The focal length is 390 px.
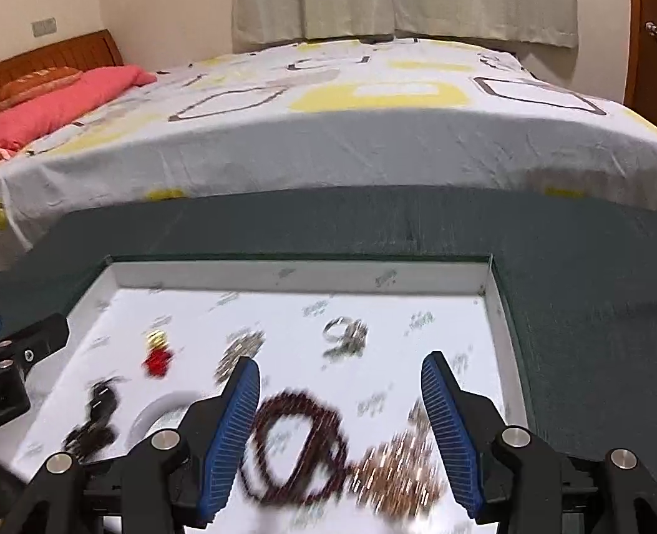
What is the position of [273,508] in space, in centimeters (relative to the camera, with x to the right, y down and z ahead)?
(-2.9, 12.2, 16.6)

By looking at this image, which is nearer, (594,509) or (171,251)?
(594,509)

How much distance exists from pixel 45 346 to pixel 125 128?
66.6 centimetres

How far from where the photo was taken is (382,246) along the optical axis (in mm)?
363

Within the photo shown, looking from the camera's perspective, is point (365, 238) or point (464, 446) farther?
point (365, 238)

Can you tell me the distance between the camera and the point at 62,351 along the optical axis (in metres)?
0.251

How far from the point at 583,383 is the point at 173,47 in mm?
2280

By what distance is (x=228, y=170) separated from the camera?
1.708 ft

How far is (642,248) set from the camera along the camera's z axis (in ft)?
0.983

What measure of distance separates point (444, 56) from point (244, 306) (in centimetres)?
106.2

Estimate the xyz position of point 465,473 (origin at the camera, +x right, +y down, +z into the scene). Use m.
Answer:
(0.029, 0.045, 0.071)

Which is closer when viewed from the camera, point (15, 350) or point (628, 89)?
point (15, 350)

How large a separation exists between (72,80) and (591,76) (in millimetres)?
2411

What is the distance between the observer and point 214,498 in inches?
2.60

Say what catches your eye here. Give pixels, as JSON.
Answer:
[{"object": "pearl ring", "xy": [345, 338]}, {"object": "dark red bead bracelet", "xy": [296, 448]}]

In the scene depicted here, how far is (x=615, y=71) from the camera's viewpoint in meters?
1.390

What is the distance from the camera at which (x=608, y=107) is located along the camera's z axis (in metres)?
0.506

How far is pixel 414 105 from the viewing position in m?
0.455
